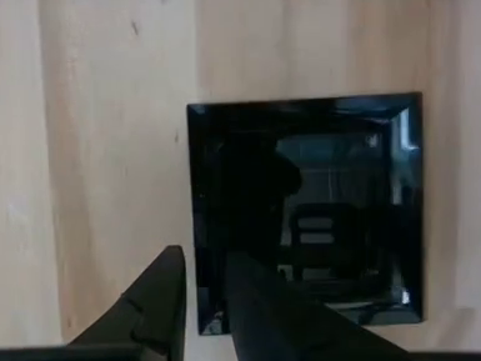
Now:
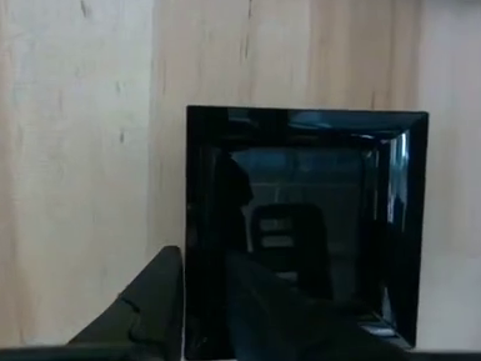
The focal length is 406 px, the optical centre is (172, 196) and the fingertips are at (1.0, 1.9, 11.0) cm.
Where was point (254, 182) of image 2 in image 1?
[303, 170]
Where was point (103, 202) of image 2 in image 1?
[162, 198]
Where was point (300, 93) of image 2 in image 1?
[340, 81]
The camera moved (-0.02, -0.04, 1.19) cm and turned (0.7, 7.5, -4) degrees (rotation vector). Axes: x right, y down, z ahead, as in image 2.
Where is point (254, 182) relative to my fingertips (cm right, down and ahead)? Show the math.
In image 1: (303, 170)
Lens distortion: small, but the shift is too small to rely on once the turn is undone
Estimated depth ~ 10.3 cm
Right of the camera = (x - centre x) * depth / focal length = (254 - 172) * 10.3 / 406 = 2.1 cm
Down from the camera = (y - centre y) * depth / focal length = (182 - 196) * 10.3 / 406 = -0.4 cm
Offset = (right, down, depth) - fingertips = (2.1, -0.4, 10.3) - (1.0, 1.9, 11.0) = (1.1, -2.3, -0.7) cm
Would closing now pinch that exact spot? no
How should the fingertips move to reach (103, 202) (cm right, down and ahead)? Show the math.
In image 1: (162, 198)
Lens distortion: small
Without the rotation = (162, 198) rotated by (-0.7, -7.5, 4) degrees = (108, 200)
Shift in x = 108 - 103 = 5 px, too small to triangulate
Estimated depth ~ 10.9 cm
Right of the camera = (x - centre x) * depth / focal length = (103 - 172) * 10.9 / 406 = -1.9 cm
Down from the camera = (y - centre y) * depth / focal length = (202 - 196) * 10.9 / 406 = 0.2 cm
Offset = (right, down, depth) - fingertips = (-1.9, 0.2, 10.9) - (1.0, 1.9, 11.0) = (-2.9, -1.7, -0.1) cm
Would closing now pinch that exact spot? maybe
